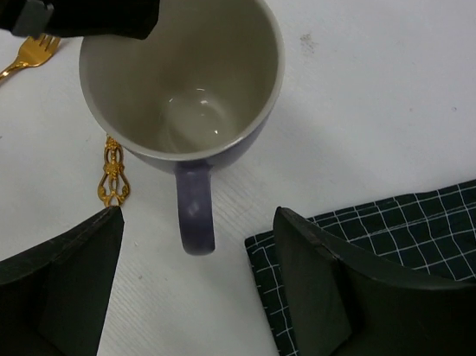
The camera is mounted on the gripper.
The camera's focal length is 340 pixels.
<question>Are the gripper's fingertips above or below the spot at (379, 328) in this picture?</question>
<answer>above</answer>
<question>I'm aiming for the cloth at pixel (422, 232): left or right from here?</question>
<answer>right</answer>
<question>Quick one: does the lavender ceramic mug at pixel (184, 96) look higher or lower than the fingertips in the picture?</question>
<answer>higher</answer>
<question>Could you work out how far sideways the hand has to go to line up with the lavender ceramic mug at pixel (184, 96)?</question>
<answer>0.7 centimeters left</answer>
